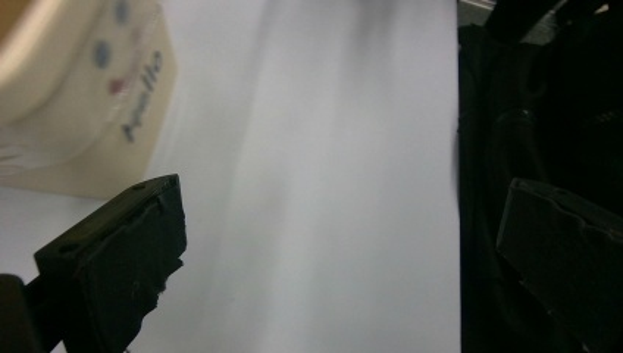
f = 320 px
**Question:** Find the bin. Give the pixel, then the depth in centimeters.
**Answer:** x=81, y=88, 15 cm

**Question:** Estimate how far from the lens point x=585, y=75 is. A rough figure will do. Tell me briefly.
**Answer:** 25 cm, roughly.

